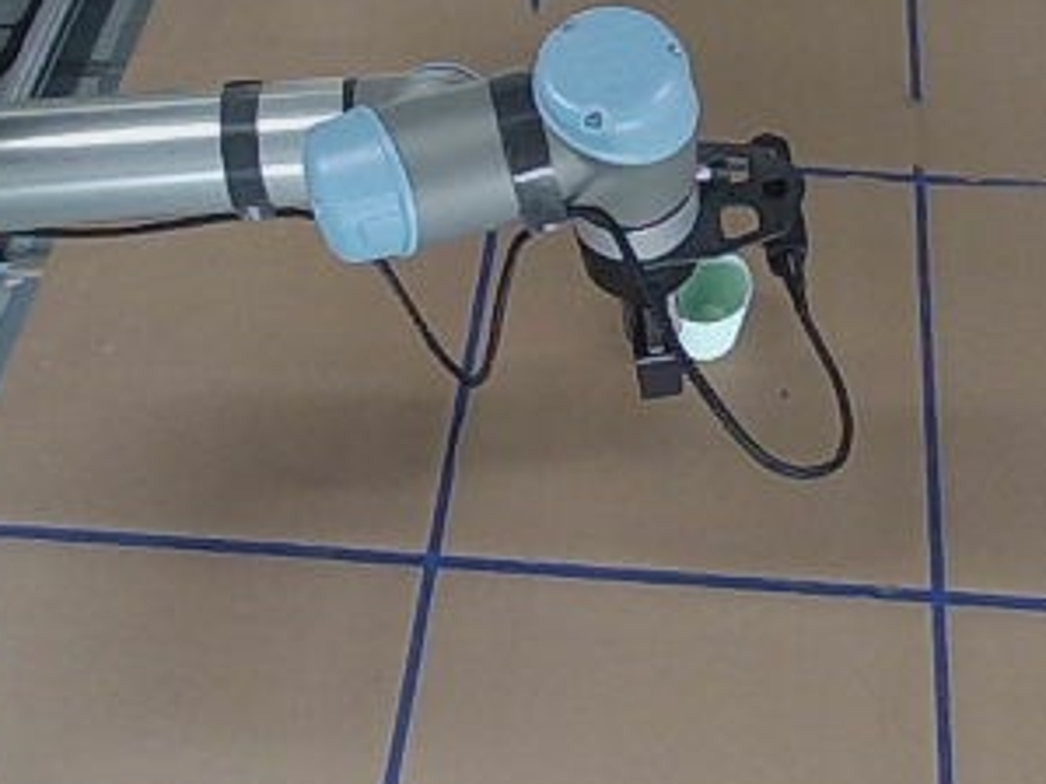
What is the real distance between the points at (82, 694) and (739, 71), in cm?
79.3
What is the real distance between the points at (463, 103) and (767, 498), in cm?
53.9
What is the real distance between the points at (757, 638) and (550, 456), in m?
0.224
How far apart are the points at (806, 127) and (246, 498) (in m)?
0.612
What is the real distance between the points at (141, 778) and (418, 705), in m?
0.200
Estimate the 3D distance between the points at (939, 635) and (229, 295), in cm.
67.4
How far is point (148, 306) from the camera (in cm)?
115.4
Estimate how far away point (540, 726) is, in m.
0.953
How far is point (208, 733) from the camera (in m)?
0.950
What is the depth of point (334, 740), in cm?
94.7
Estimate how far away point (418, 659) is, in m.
0.979
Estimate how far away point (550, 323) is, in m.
1.147
